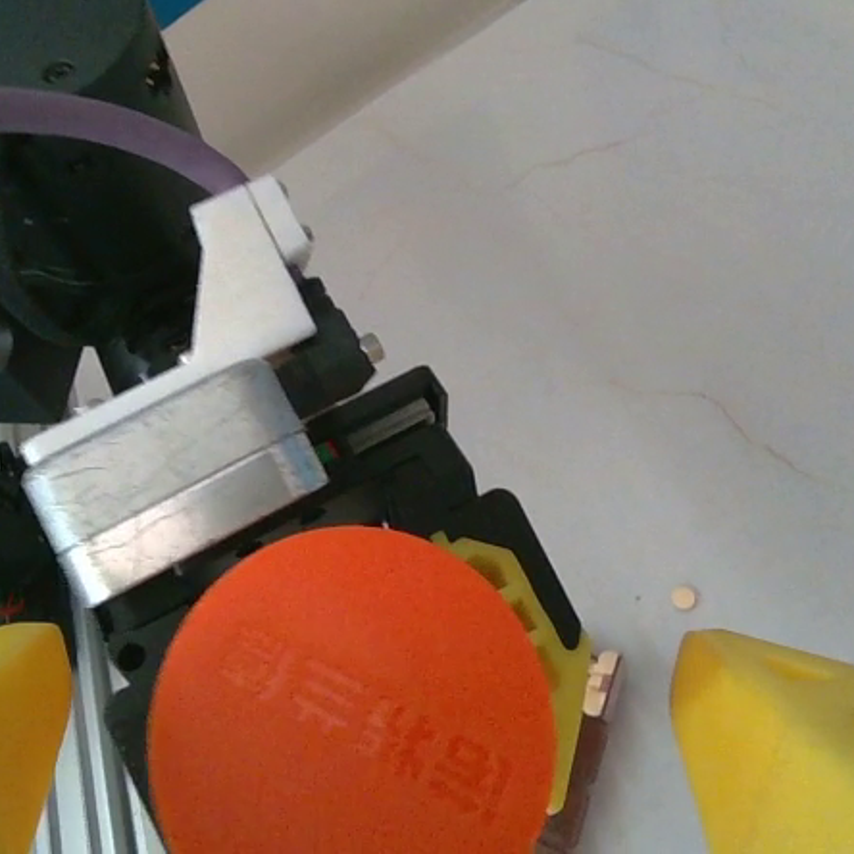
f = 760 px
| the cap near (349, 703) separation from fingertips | 0.4 in. |
